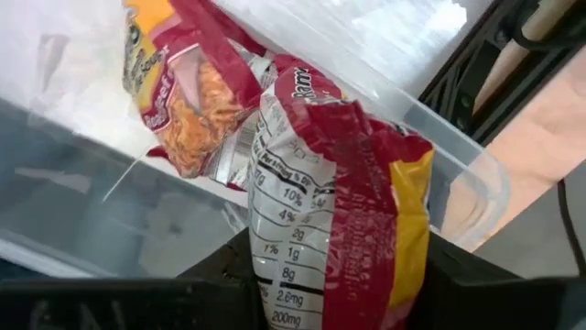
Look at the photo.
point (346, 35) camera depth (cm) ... 25
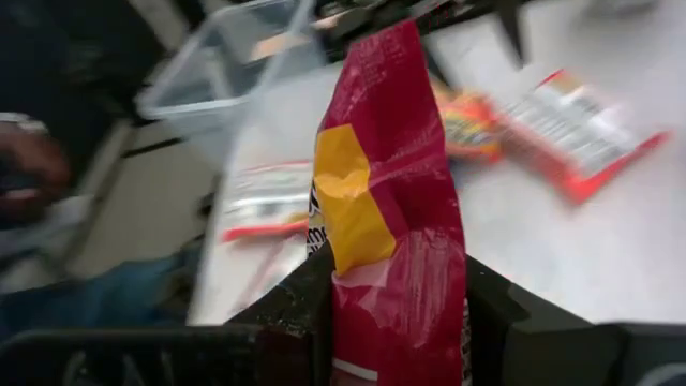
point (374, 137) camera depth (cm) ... 8
